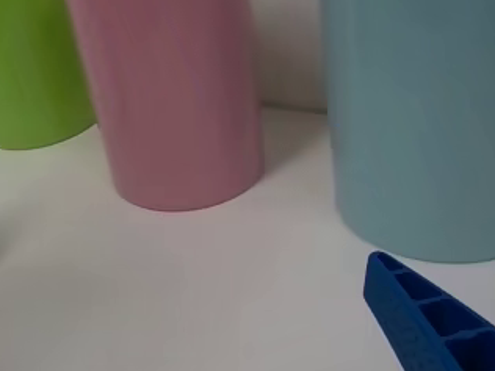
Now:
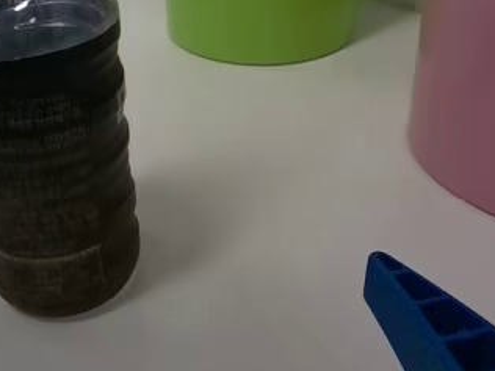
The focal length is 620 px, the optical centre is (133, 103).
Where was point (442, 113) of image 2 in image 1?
[112, 159]
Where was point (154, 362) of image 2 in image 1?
out of view
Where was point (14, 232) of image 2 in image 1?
out of view
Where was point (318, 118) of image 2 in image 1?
[68, 173]
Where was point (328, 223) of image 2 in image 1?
[60, 230]
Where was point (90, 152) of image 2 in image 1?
out of view
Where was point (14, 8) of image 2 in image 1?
out of view
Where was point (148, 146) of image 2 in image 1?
out of view
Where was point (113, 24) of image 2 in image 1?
out of view
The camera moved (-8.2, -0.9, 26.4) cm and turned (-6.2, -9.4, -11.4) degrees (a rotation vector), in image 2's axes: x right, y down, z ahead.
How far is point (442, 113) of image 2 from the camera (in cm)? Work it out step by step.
In image 1: (112, 159)
Lens distortion: small
With the camera's turn undone = (112, 159) rotated by (6.2, 9.4, 11.4) degrees = (209, 97)
Disparity in x = 209 - 442 = -233 px
Pixels from centre = 209 - 133 = 76 px
Depth = (focal length · move right - pixels from centre · move ahead) / disparity = (620 · (-8.2) - 76 · 26.4) / (-233) = (-5084 - 2006.4) / (-233) = -7090.4 / (-233) = 30.4 cm
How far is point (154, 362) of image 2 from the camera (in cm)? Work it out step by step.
In image 1: out of view, so can't triangulate
Estimated depth ≈ 23.3 cm
